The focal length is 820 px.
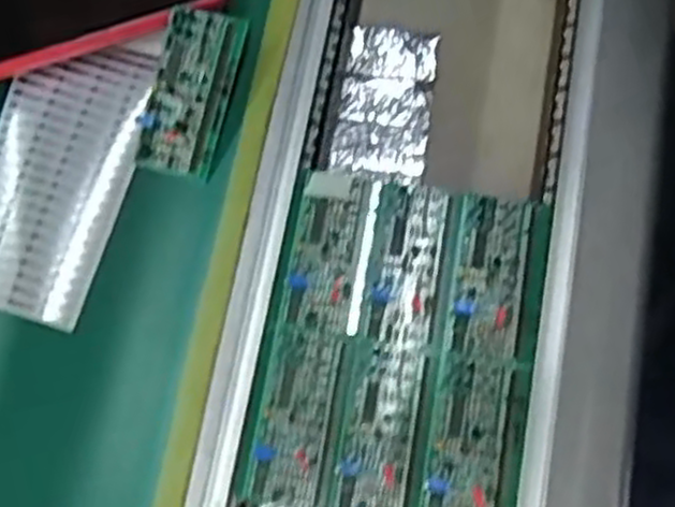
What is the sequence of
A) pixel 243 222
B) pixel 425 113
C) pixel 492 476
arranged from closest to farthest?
pixel 492 476, pixel 243 222, pixel 425 113

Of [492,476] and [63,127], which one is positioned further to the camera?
[63,127]

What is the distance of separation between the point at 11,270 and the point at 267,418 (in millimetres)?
147

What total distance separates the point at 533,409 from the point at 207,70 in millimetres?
229

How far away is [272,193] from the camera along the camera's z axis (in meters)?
0.418

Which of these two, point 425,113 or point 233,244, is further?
point 425,113

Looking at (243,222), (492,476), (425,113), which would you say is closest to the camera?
(492,476)

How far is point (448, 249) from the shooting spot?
410 millimetres

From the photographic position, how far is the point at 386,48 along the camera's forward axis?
1.802ft

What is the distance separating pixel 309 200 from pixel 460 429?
0.443 feet

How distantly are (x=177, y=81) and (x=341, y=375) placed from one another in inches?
6.65

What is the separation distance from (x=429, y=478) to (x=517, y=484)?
0.131 feet

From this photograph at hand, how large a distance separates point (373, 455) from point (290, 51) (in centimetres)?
21.4

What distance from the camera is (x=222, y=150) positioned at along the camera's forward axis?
1.372 feet

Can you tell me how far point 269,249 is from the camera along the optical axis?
411 millimetres

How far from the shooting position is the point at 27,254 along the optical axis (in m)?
0.402

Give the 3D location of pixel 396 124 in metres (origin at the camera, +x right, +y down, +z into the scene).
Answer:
(0.038, -0.084, 0.540)

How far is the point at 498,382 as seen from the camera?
1.279ft

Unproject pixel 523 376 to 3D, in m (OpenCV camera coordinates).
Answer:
(0.088, 0.058, 0.390)

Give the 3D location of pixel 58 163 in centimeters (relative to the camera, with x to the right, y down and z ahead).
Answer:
(-14.2, -4.5, 41.4)

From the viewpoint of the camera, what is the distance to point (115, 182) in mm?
419

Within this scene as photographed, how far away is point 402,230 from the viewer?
41.6 cm
